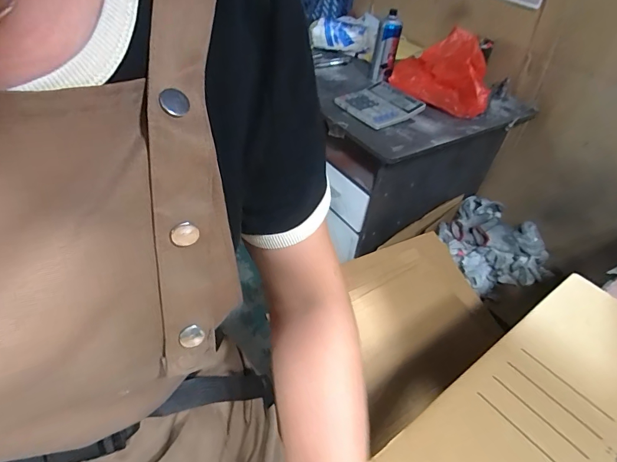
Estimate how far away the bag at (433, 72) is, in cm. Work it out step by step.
Endpoints: (392, 72), (486, 72)
Real size ≈ 25.6 cm
Size in the image = 486 - 392 = 94 px
Focal length ≈ 390 px
Depth = focal length · real size / size in the image = 390 · 25.6 / 94 = 106.2 cm
